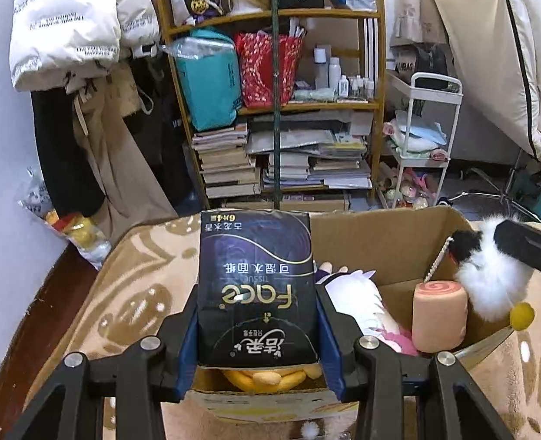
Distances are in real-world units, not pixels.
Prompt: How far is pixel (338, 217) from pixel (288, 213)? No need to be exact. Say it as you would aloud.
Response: Thirteen centimetres.

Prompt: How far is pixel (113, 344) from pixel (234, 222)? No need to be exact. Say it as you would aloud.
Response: Twenty-seven centimetres.

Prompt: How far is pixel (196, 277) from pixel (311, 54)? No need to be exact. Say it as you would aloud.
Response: Eighty-eight centimetres.

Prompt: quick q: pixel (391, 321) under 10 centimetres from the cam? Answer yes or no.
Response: No.

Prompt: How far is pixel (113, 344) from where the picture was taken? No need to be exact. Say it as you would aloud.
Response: Twenty-six centimetres.

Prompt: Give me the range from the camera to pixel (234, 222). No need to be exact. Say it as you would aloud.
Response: Eleven centimetres.

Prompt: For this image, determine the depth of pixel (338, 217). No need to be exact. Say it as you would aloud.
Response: Twenty-three centimetres.

